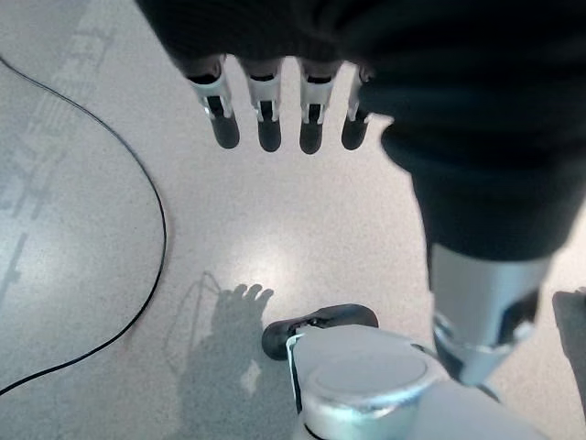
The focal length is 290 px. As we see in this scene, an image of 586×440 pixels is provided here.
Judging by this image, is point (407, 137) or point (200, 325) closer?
point (407, 137)

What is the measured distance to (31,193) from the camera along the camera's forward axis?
20.09 inches

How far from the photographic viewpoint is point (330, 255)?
0.537 m

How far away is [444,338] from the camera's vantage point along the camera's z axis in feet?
0.314

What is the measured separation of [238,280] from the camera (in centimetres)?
49.9

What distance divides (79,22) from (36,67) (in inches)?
5.99

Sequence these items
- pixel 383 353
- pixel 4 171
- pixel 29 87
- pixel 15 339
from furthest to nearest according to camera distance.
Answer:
pixel 29 87
pixel 4 171
pixel 15 339
pixel 383 353

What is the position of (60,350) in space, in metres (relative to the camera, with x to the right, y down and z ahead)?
(-0.365, 0.174, 0.438)

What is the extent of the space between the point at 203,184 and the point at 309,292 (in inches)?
11.40

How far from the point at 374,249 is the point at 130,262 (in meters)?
0.438

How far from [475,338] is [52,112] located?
778 millimetres

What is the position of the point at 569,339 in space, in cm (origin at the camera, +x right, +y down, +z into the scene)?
(52.0, 19.8, 54.8)

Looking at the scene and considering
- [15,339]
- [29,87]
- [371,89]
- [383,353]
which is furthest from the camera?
[29,87]

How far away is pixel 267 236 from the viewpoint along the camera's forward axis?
1.754ft

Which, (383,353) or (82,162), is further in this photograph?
(82,162)

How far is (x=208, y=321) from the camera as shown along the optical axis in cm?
47.2

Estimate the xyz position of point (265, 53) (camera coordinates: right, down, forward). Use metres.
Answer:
(-0.010, -0.053, 0.083)

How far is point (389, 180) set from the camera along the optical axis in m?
0.612

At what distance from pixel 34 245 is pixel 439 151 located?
637 mm

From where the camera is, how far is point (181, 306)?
475 mm

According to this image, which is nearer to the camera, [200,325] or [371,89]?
[371,89]

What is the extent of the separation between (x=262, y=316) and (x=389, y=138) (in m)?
0.450

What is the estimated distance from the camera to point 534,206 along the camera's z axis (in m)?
0.061
